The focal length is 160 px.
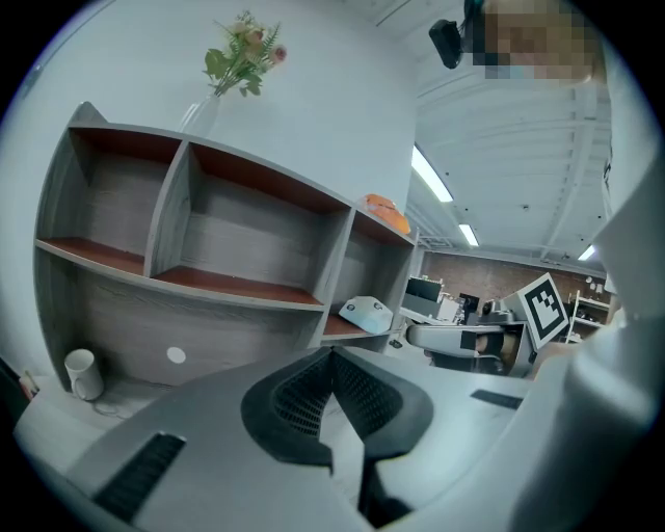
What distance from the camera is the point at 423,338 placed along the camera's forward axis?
0.153m

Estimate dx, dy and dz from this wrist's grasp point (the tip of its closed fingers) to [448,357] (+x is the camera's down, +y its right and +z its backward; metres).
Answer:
(0.052, 0.124, -0.031)

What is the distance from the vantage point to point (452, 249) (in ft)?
14.052

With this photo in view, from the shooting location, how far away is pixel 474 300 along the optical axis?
3222 millimetres

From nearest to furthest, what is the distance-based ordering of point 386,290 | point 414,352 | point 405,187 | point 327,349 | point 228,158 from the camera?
point 327,349, point 228,158, point 386,290, point 405,187, point 414,352

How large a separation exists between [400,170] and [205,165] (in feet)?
2.169

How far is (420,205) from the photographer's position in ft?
9.881

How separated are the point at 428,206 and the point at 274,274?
361.5cm

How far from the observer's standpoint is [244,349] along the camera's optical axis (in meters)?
0.349

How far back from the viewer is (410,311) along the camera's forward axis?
2.411 meters

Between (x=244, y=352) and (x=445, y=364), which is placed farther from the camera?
(x=244, y=352)

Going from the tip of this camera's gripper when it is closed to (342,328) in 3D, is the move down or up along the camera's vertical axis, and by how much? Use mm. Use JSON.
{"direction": "down", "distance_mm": 104}

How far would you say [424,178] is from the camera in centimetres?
164.2

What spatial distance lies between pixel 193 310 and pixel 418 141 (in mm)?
2545

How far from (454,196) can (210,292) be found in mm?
3502

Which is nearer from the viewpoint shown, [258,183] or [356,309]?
[258,183]

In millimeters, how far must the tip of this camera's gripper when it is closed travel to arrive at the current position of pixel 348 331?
280

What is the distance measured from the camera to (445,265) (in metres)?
4.534

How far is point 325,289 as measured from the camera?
315 mm

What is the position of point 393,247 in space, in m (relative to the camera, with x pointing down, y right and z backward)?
(-0.062, 0.200, -0.499)

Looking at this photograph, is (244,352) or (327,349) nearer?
(327,349)

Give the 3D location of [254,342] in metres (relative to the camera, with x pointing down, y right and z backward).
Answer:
(0.198, -0.206, -0.361)

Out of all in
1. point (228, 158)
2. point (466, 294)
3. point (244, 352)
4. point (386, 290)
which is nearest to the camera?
point (228, 158)

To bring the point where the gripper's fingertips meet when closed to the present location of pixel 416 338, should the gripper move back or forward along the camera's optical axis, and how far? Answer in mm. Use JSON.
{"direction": "forward", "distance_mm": 47}

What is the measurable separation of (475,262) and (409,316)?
3486mm

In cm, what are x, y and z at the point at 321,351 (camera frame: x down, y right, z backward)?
(5.9, -0.8, -10.1)

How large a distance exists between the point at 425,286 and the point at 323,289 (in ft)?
8.498
